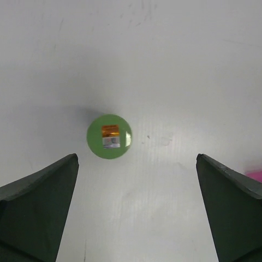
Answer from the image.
1. Along the viewing direction, how far away is the bottle at (109, 136)? Measure in mm. Answer in JSON.
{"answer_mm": 229}
2. To grab the bottle at (109, 136), do I steer left or right? Answer in JSON.
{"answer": "left"}
